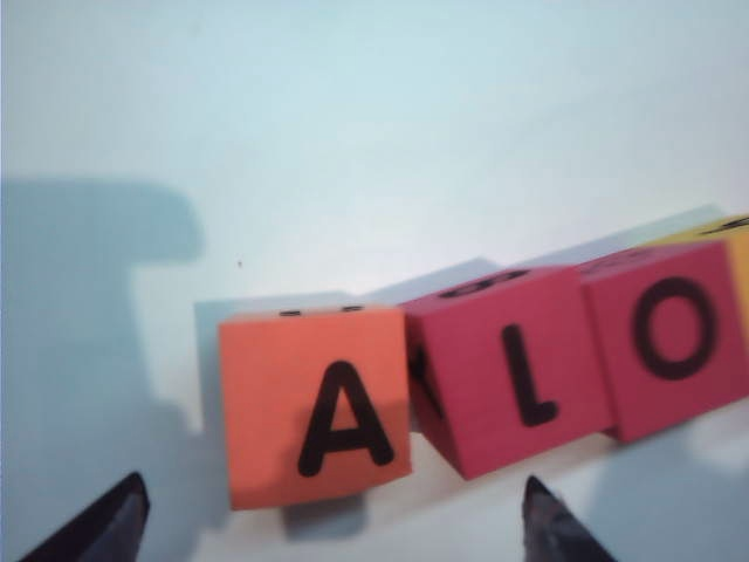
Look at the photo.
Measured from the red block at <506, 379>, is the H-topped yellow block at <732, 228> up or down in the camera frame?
up
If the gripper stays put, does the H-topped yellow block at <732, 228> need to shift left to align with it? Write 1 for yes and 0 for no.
1
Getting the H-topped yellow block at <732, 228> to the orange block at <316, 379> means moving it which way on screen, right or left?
left
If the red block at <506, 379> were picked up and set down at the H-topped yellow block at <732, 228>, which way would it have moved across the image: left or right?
right
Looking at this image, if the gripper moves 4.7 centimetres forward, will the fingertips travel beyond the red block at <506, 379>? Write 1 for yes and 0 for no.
0
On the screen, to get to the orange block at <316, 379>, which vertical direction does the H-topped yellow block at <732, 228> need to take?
down
